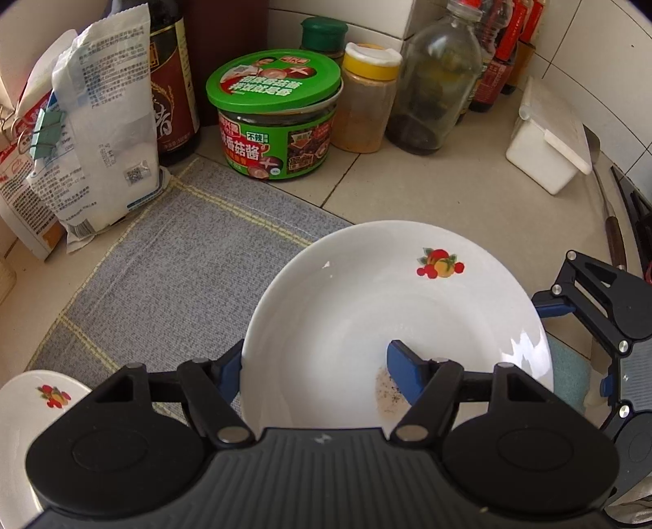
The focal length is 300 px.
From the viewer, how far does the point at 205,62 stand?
0.20 m

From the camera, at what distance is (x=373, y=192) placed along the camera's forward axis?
249 mm

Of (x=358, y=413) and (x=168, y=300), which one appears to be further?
(x=168, y=300)

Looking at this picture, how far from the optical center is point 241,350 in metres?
0.13

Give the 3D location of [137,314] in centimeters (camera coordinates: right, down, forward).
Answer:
(-12.5, 2.8, 17.5)

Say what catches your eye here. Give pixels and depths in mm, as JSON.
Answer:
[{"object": "white lidded box", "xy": [550, 147], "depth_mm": 251}, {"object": "green-lidded jar", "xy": [277, 122], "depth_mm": 187}]

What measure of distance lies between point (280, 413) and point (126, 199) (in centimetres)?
18.6

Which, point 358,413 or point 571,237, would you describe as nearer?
point 358,413

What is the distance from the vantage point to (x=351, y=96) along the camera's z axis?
22.2 cm

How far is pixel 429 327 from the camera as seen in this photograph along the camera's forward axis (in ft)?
0.56

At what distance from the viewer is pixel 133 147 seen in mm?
172

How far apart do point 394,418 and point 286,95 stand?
0.21 meters

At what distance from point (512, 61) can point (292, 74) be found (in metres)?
0.33

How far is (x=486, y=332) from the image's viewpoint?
16.5 centimetres

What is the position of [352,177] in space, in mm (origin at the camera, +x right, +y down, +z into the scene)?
(25, -83, 254)

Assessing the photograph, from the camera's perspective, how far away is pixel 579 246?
266mm

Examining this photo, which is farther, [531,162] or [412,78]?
[531,162]

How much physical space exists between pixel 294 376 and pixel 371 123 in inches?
8.57
